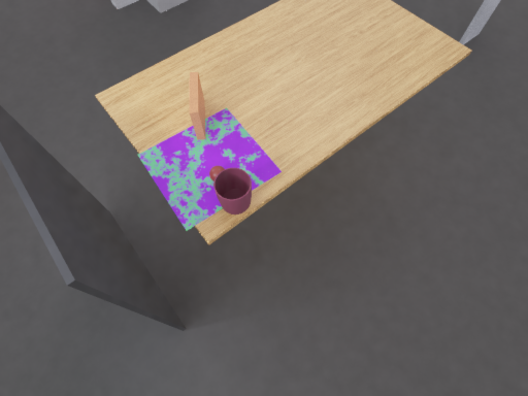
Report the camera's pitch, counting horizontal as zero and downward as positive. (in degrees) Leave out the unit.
63

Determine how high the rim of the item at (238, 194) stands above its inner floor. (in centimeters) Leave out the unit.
13.4

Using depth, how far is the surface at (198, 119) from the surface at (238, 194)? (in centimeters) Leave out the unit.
33.2

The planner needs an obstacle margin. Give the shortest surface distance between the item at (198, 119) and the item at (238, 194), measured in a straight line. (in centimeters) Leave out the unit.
25.9

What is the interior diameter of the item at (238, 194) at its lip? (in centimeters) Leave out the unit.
12.3

